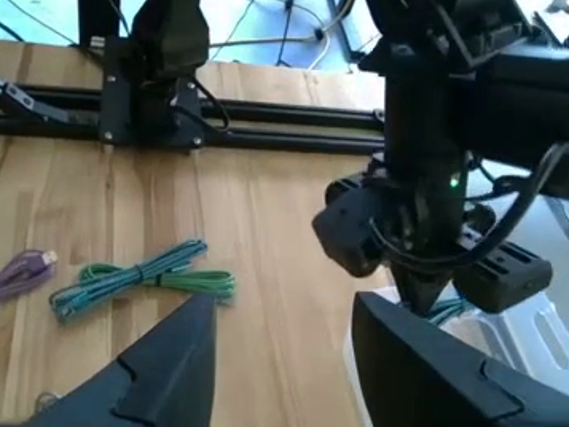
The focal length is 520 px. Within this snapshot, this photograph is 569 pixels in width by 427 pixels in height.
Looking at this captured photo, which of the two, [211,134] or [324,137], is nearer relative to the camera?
[211,134]

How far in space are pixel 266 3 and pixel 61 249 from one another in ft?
7.671

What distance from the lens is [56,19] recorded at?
2038mm

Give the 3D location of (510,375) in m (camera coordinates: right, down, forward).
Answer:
(0.030, 0.022, 0.072)

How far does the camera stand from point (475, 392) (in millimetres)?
66

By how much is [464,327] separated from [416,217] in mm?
292

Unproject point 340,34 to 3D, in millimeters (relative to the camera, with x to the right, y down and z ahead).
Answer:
(266, -874, 2559)

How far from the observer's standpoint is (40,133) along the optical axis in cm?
59.6

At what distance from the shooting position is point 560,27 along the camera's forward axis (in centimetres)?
320.9

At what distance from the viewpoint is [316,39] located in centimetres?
247.8

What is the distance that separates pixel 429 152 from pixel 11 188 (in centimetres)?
44.4

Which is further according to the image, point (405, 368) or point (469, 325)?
point (469, 325)

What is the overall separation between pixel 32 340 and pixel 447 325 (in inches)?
16.81

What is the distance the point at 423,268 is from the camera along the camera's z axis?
0.337m

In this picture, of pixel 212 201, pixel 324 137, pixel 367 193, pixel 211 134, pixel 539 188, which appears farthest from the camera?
pixel 324 137

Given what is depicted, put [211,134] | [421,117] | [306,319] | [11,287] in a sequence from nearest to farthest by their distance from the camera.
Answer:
[421,117] < [11,287] < [306,319] < [211,134]

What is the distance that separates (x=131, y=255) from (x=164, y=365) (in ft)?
1.602

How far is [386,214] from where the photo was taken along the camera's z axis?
1.131 ft

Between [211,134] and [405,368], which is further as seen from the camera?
[211,134]

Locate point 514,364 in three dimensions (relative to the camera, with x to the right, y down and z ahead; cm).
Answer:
(23.8, 15.7, 55.3)

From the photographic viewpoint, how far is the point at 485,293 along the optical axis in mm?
327

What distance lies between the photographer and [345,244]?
0.344 metres

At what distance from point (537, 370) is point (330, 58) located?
2.078 m
